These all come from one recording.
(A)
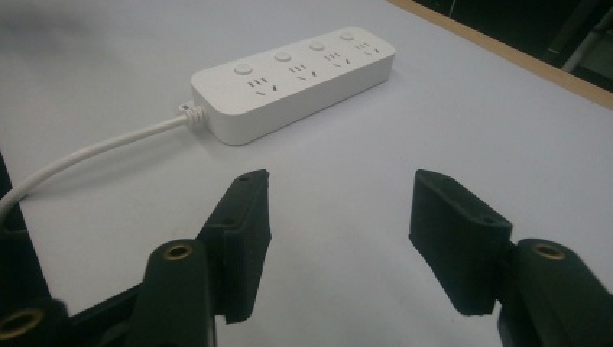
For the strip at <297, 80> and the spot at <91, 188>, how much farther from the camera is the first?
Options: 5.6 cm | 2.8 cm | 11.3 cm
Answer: 5.6 cm
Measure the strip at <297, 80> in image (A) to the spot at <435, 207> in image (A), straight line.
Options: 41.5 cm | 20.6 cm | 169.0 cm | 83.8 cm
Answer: 20.6 cm
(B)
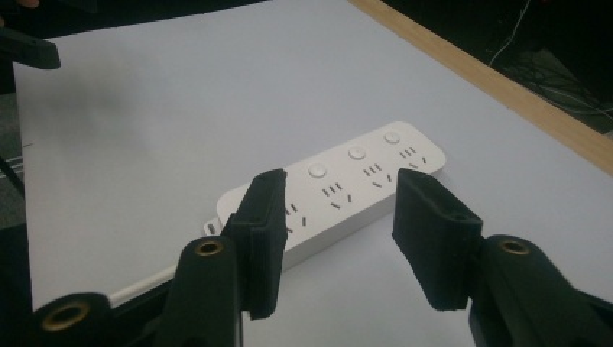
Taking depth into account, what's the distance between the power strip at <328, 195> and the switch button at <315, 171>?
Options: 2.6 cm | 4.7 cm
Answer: 2.6 cm
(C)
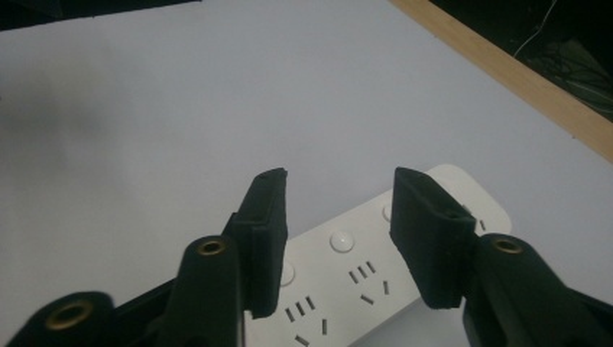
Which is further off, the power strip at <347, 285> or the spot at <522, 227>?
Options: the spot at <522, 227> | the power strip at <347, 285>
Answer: the spot at <522, 227>
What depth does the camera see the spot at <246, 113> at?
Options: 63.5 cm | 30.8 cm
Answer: 30.8 cm
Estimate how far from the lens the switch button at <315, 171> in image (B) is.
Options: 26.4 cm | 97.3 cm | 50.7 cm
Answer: 26.4 cm
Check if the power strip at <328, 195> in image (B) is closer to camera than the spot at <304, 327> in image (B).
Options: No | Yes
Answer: No
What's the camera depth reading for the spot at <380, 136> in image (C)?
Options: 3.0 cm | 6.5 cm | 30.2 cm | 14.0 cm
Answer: 30.2 cm
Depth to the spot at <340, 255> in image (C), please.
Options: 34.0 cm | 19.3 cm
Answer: 19.3 cm
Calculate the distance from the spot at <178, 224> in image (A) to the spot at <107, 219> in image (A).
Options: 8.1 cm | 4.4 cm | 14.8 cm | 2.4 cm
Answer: 4.4 cm
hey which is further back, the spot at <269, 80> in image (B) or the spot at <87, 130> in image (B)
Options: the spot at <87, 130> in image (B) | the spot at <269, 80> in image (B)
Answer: the spot at <269, 80> in image (B)
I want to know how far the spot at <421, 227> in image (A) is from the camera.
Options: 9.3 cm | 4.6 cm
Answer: 9.3 cm
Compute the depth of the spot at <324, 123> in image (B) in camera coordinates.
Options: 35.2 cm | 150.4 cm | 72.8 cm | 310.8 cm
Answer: 35.2 cm
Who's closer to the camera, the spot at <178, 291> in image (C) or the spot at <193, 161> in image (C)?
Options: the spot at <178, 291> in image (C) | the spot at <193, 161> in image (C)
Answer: the spot at <178, 291> in image (C)
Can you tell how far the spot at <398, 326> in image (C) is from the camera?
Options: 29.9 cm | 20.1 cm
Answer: 20.1 cm
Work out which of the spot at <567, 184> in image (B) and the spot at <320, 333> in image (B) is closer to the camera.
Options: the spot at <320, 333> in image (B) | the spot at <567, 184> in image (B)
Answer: the spot at <320, 333> in image (B)
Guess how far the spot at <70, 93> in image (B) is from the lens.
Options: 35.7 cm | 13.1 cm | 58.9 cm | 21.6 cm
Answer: 35.7 cm
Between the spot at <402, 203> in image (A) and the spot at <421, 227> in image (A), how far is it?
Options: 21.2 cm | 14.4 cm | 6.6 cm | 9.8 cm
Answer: 14.4 cm
